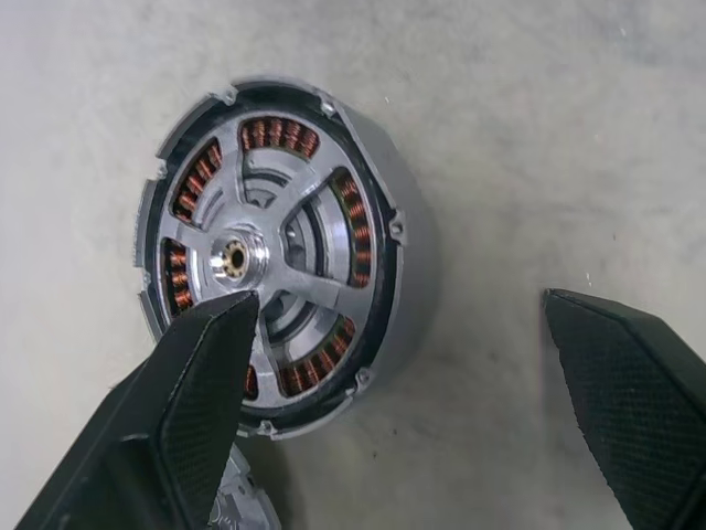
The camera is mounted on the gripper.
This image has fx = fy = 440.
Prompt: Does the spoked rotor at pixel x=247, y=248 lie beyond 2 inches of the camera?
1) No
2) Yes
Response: 2

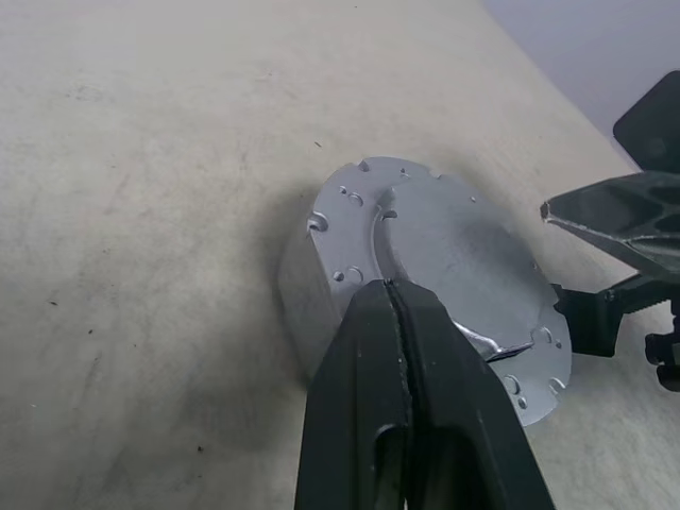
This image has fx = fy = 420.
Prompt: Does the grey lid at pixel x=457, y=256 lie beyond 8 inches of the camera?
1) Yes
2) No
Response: 2

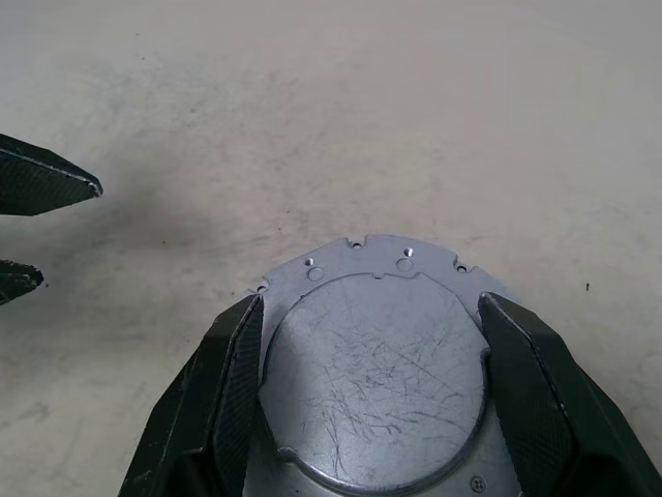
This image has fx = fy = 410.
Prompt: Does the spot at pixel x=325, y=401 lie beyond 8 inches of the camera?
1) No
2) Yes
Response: 1

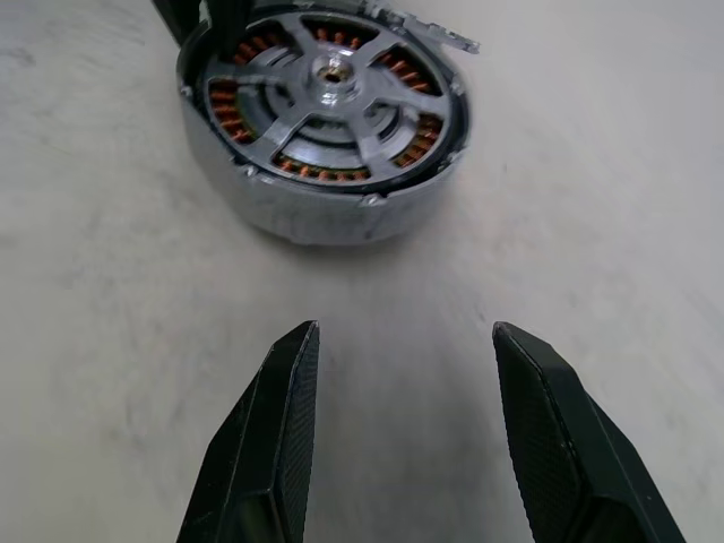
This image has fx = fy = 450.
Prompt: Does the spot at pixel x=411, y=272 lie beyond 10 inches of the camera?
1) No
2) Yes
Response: 1

